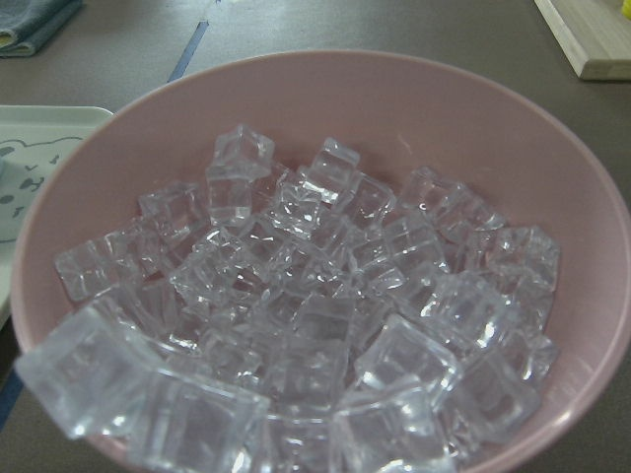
<question>What distance separates the spot at pixel (137,73) from the camera?</question>
<answer>41.3 cm.</answer>
<question>Depth estimate for the spot at pixel (6,371), please.</question>
<answer>22.5 cm.</answer>
<question>Along the viewing direction, how far away is the spot at pixel (328,421)?</question>
<answer>11.3 cm.</answer>
